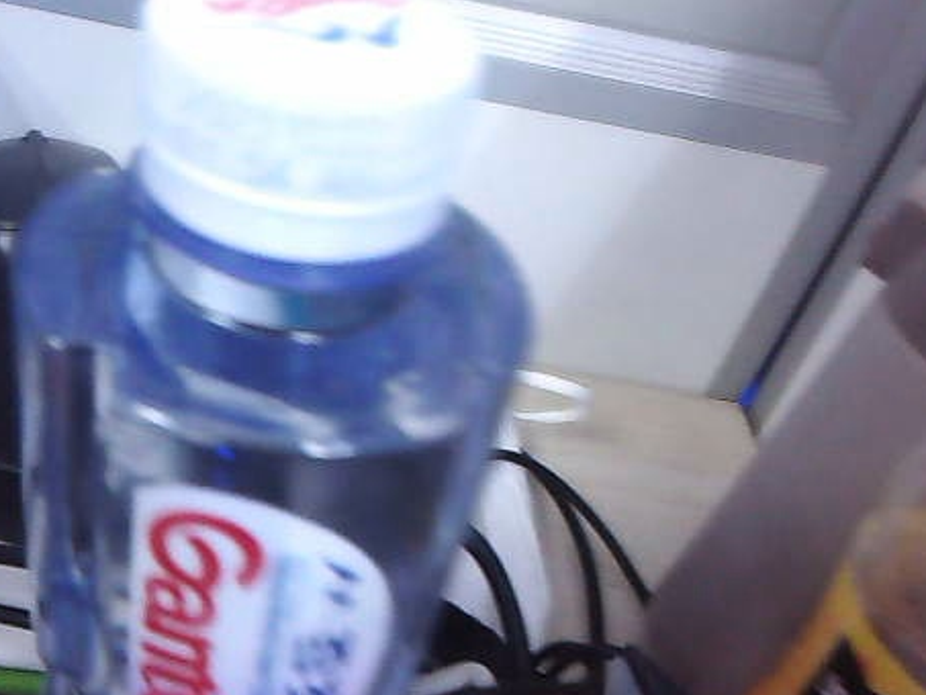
**Compared with the spot now at the image centre, does the white cap at (266, 90) slip out of the picture earlier or later when the camera turns left?**
Later.

**If the photo is revealed on screen with a downward wipe, which of the bottle at (272, 336) or the white cap at (266, 90) shows up first?**
The white cap.

**If a scanner read this picture from top to bottom, which of the white cap at (266, 90) or the bottle at (272, 336) would get scanned first?**
The white cap.

